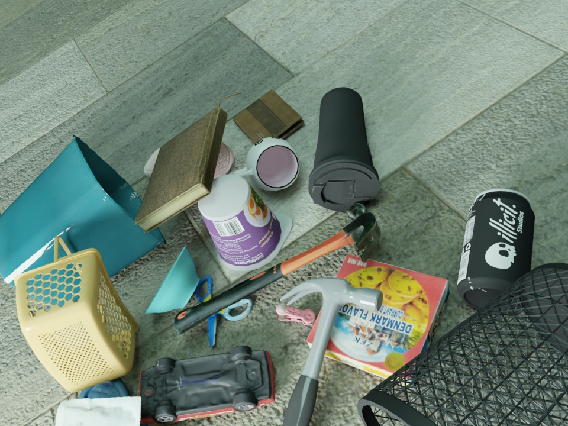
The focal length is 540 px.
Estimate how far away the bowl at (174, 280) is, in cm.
84.2
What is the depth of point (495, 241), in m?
0.654
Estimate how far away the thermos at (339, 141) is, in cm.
88.0
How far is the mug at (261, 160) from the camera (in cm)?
90.9
